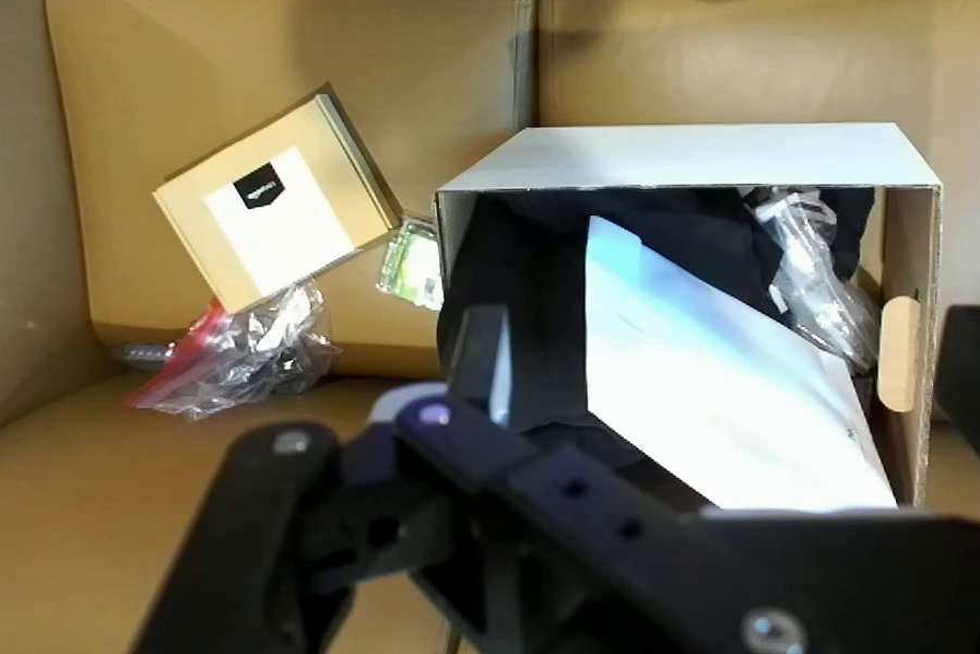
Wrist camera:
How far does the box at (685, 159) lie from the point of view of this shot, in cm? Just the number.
70
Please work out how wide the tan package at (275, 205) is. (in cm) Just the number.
17
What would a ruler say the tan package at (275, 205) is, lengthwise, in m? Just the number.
0.24
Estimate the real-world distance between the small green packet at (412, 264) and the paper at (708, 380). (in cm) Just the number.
43
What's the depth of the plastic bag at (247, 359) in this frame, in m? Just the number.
0.97
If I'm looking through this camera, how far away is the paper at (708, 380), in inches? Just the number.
24
